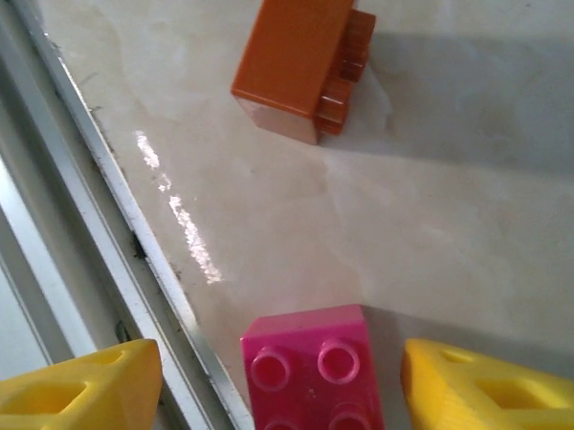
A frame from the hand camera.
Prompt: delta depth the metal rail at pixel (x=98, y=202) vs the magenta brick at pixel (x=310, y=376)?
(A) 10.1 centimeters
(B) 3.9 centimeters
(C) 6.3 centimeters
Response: (B)

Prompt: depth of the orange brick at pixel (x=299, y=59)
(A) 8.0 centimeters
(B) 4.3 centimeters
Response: (A)

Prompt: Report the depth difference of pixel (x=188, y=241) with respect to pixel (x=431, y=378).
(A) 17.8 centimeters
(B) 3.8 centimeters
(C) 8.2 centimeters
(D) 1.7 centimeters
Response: (B)

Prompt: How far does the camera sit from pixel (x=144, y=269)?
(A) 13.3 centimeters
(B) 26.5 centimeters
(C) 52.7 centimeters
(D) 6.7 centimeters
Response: (A)

